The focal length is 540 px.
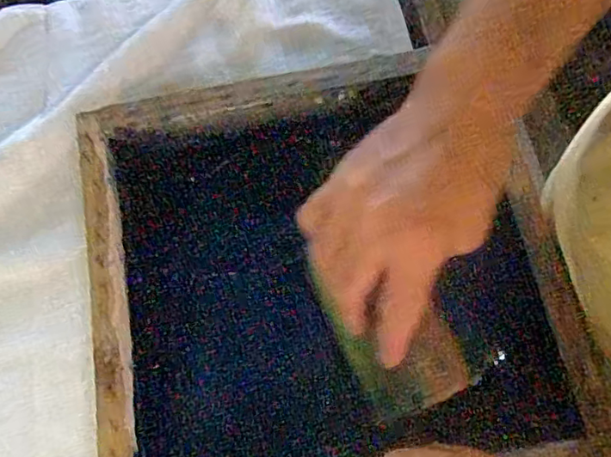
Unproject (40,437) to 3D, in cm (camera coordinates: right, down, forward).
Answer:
(-19.3, 15.4, 40.7)

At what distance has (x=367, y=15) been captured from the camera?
52.7 cm

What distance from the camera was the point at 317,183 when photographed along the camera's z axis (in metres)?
0.440

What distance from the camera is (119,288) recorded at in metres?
0.398

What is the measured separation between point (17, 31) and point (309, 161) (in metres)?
0.322

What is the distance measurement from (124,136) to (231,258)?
0.125m

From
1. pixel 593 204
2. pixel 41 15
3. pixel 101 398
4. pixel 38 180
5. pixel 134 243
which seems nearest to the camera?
pixel 593 204

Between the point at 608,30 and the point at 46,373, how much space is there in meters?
0.459

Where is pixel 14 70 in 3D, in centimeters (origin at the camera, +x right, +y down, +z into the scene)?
(-26.3, -14.3, 53.1)

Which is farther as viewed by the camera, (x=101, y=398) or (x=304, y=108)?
(x=304, y=108)

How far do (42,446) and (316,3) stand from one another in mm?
443

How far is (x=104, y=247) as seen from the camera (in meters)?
0.409

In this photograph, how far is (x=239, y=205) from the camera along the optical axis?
43.9cm

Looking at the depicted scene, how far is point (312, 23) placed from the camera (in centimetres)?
52.5

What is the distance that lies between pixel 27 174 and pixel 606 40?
1.469 feet

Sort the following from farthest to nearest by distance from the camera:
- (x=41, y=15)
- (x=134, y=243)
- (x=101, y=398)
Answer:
(x=41, y=15)
(x=134, y=243)
(x=101, y=398)

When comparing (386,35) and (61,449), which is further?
(386,35)

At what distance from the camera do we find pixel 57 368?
16.86 inches

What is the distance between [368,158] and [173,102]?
18.1 centimetres

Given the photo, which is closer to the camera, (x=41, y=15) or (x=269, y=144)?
(x=269, y=144)

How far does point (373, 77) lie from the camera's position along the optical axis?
1.425 ft

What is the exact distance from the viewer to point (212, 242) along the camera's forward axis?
43.2cm

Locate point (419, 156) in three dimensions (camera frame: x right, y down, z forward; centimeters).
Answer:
(7.2, -4.4, 33.5)
